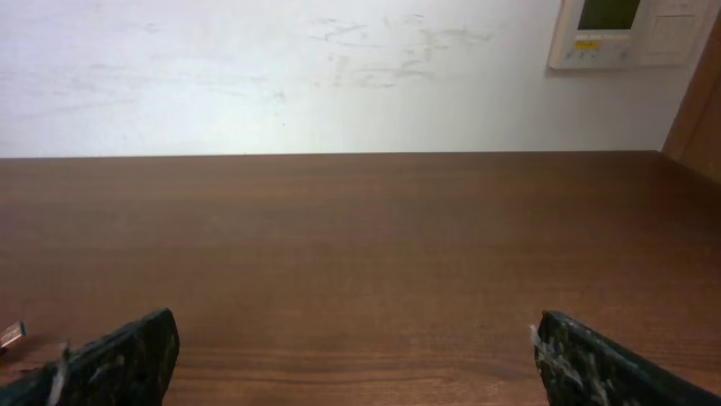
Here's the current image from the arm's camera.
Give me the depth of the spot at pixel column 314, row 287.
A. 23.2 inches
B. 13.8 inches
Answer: B. 13.8 inches
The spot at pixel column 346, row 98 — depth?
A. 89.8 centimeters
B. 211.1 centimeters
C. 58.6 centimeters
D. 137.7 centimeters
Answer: C. 58.6 centimeters
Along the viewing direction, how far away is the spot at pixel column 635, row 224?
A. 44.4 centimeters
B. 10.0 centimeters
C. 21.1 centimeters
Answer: A. 44.4 centimeters
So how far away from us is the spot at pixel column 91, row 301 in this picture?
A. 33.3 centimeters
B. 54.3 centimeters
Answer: A. 33.3 centimeters
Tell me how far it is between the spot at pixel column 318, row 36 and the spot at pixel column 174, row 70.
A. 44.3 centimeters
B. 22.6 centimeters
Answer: B. 22.6 centimeters
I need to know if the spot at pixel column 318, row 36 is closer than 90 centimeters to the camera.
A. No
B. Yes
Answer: B. Yes
